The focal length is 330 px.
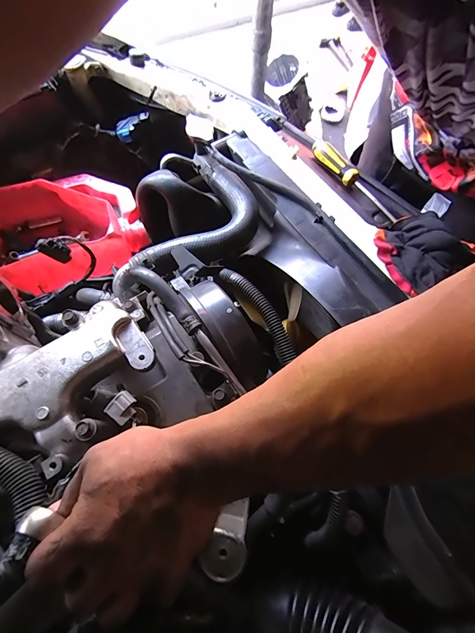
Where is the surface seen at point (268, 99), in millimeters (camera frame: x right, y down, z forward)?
(168, -1159, 1766)

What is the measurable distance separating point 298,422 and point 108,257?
506 millimetres

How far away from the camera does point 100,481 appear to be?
21.4cm

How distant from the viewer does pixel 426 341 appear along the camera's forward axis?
0.506 ft

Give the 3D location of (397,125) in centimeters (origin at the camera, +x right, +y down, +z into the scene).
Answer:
(27.1, -32.3, 55.9)

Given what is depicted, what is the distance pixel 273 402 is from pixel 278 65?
2.178m

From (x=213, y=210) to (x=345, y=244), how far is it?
30.0 centimetres

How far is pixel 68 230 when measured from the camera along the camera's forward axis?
0.681m

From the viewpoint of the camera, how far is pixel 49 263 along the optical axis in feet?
1.814

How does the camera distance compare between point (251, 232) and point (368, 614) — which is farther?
point (251, 232)

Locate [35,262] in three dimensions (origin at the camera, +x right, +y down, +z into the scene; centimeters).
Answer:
(-33.0, -8.8, 53.9)

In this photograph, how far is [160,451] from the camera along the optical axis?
0.732 ft

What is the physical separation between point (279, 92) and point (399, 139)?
1480mm

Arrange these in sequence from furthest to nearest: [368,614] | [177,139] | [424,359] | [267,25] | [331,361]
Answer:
[267,25]
[177,139]
[368,614]
[331,361]
[424,359]

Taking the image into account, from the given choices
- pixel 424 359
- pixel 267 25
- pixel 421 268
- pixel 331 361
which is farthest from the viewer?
pixel 267 25

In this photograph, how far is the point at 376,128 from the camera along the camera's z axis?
0.633 metres

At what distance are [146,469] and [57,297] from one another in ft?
1.344

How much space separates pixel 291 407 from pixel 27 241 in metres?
0.680

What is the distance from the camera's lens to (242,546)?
0.278 m

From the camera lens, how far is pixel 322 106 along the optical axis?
2.193 meters

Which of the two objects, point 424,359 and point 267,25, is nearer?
point 424,359

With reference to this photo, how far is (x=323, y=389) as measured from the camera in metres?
0.180
